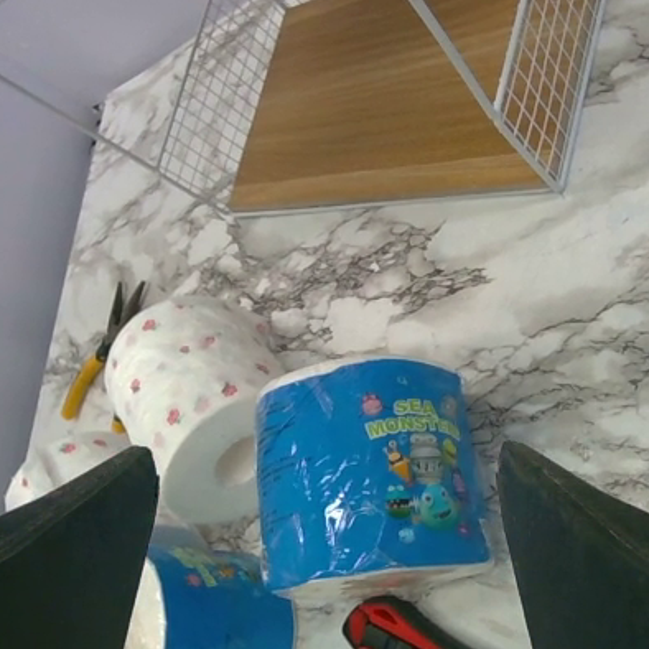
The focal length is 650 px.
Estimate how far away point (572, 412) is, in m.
0.335
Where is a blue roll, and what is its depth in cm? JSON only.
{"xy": [369, 494], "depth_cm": 28.2}
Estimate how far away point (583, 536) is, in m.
0.094
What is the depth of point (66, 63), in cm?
77.1
